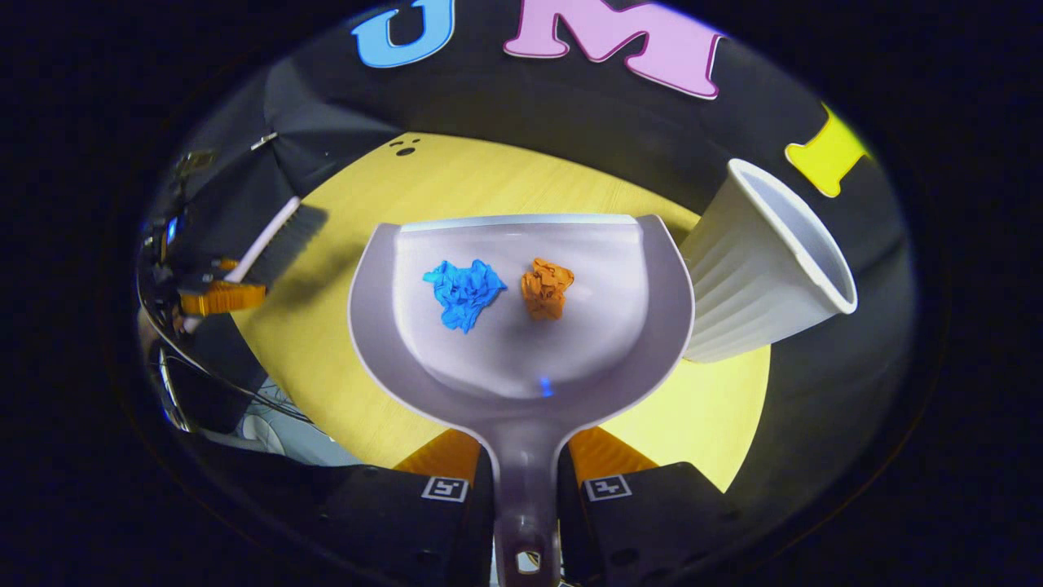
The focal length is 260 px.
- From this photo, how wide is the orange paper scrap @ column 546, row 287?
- 30 mm
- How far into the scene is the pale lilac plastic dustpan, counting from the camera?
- 156 mm
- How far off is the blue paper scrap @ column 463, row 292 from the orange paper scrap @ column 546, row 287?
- 53 mm
